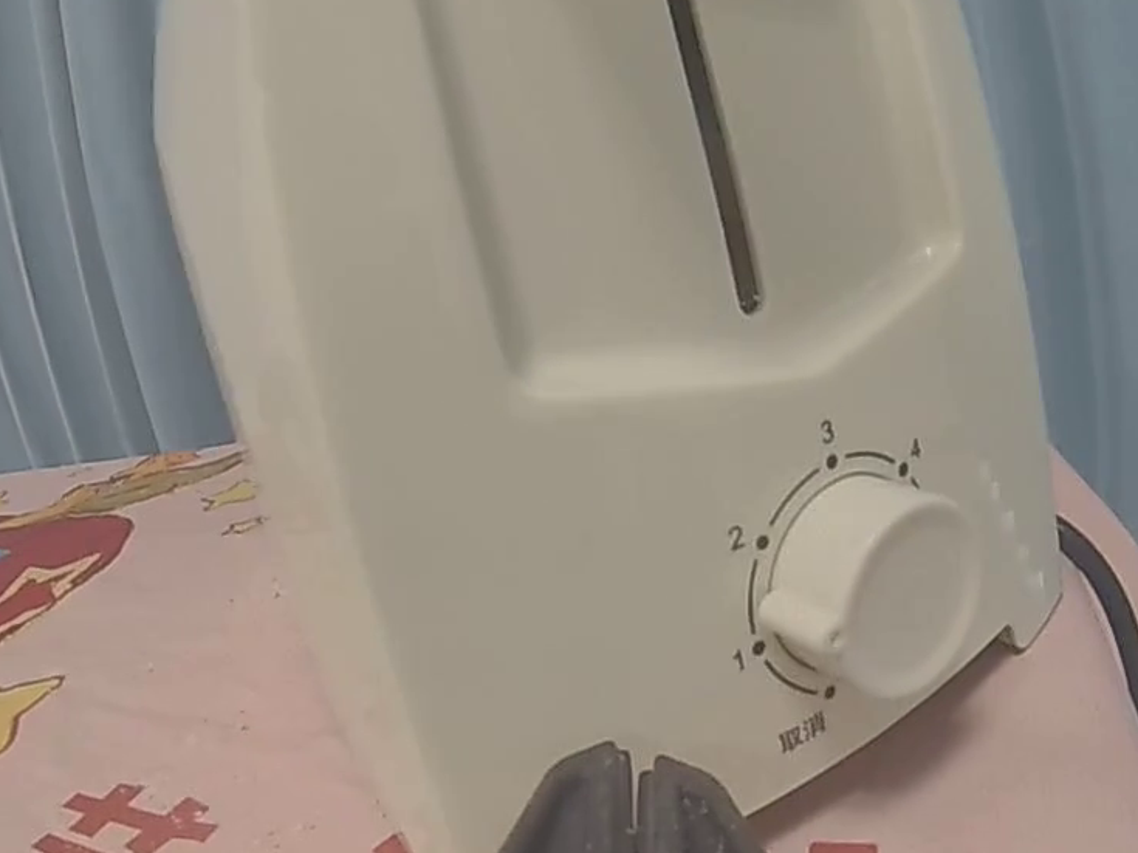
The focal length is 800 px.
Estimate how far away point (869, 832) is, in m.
0.108
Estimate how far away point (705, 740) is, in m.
0.099
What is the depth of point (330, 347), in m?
0.081
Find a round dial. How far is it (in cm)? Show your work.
Pixel: (875, 578)
Edges: (842, 682), (905, 484)
Size in the image = √((905 − 842)² + (682 − 484)²) = 208 px
Physical size ≈ 2.6 cm
Distance from the camera = focal length × physical size ÷ size in the image = 800 × 2.6 ÷ 208 = 10.0 cm
